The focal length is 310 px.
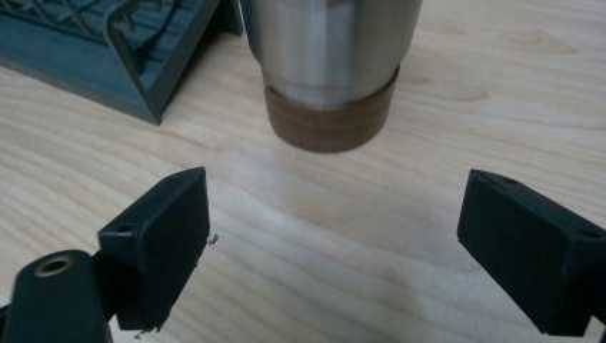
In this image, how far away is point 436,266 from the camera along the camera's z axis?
0.409 ft

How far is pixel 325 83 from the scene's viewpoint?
12.0 centimetres

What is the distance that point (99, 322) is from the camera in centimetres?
4.6

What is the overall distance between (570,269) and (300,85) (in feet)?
0.32

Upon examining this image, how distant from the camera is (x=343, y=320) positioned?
0.378 ft

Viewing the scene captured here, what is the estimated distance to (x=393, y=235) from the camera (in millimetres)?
133

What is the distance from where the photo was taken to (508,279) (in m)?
0.07

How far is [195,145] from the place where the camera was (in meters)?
0.16

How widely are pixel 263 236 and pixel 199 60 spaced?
13.3cm

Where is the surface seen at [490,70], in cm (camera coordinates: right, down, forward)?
(11.5, -6.1, 18.8)

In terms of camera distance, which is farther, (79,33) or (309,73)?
(79,33)

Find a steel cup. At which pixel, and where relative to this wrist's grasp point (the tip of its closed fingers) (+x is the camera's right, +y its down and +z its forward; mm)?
[329, 59], offset (1, -46, -3)

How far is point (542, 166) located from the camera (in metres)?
0.15

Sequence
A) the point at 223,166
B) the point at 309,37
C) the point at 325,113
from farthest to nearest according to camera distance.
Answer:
the point at 223,166 > the point at 325,113 > the point at 309,37

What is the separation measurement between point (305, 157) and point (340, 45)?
2.55 inches

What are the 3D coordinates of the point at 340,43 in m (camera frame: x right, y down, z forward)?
(0.013, -0.043, 0.104)

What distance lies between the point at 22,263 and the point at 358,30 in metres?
0.17

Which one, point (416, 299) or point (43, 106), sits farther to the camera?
point (43, 106)
